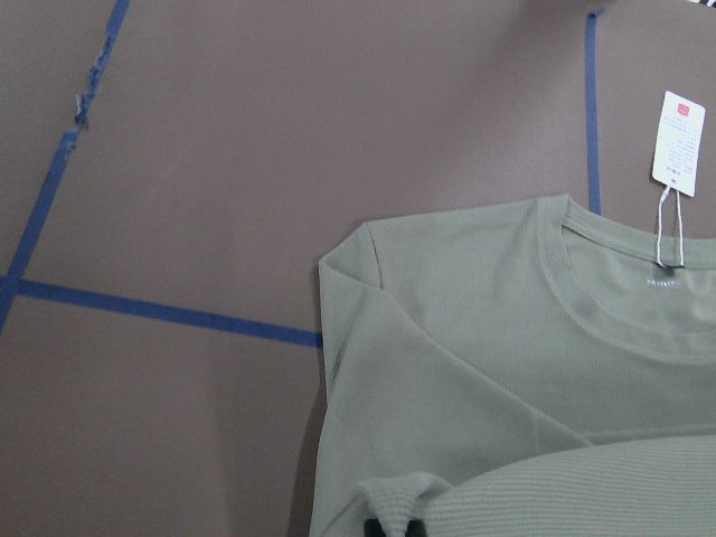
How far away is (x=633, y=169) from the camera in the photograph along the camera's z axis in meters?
0.430

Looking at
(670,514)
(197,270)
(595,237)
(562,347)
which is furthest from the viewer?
(595,237)

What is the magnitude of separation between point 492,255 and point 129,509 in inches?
11.03

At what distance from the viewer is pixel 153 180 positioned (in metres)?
0.353

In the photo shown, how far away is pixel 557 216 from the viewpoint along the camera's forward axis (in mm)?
400

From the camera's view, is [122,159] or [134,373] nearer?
[134,373]

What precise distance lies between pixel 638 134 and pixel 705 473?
27.8 centimetres

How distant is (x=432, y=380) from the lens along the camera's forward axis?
33.5 cm

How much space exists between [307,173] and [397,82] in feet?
0.376

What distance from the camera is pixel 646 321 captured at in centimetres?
38.0

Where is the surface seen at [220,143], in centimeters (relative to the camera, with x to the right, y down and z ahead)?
(-9.8, -9.1, 37.2)

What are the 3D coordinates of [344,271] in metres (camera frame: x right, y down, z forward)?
(-0.010, 0.000, 0.354)

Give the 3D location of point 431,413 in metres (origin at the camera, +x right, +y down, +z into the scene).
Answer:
(0.046, 0.089, 0.327)

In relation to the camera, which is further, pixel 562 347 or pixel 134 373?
pixel 562 347

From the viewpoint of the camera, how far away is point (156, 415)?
30.3cm

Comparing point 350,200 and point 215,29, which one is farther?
point 215,29

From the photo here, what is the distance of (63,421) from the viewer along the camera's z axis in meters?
0.294

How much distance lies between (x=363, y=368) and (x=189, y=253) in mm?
135

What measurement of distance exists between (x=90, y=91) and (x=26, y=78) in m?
0.043

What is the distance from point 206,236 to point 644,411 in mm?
320

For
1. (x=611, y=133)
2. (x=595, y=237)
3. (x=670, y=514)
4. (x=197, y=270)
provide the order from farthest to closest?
(x=611, y=133) > (x=595, y=237) > (x=197, y=270) > (x=670, y=514)

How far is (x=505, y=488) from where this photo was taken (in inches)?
9.11

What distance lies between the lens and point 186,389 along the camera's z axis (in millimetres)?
311
